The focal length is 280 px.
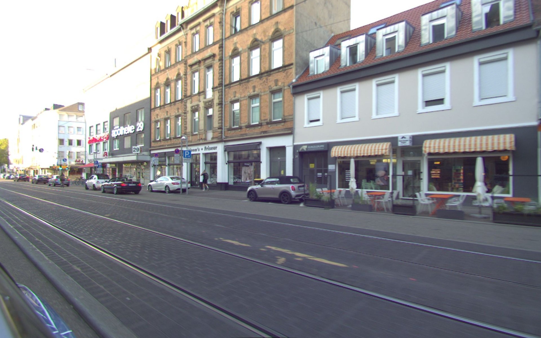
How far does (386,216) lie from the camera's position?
1024 centimetres

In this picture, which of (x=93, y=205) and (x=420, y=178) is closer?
(x=93, y=205)

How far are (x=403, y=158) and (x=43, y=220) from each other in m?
16.0

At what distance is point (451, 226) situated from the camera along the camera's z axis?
8288 millimetres

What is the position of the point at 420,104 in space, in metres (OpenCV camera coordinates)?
(7.81, -3.10, 14.21)

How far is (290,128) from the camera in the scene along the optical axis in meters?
19.6

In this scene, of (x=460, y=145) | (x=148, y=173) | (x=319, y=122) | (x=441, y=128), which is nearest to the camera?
(x=460, y=145)

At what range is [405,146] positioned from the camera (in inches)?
612

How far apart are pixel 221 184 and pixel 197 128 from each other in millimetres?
6613

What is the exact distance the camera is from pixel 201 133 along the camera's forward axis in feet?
86.5

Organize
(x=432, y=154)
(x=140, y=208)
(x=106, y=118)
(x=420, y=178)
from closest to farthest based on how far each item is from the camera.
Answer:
(x=140, y=208), (x=432, y=154), (x=420, y=178), (x=106, y=118)

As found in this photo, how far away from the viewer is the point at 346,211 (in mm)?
12029

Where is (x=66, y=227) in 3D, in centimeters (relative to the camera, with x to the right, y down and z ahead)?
(-529, 152, 743)

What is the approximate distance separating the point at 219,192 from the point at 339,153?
35.8 feet

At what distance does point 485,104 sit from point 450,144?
2.17 m

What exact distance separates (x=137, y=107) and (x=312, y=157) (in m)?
25.8

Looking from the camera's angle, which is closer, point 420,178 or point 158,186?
point 420,178

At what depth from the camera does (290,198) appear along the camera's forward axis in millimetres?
14400

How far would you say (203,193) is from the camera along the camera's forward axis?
74.1ft

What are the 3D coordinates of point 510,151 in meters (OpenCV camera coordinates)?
(10.60, -0.70, 12.18)

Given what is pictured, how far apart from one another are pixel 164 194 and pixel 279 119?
10940 millimetres

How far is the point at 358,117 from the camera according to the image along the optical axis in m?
16.4

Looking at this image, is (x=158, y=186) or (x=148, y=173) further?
(x=148, y=173)
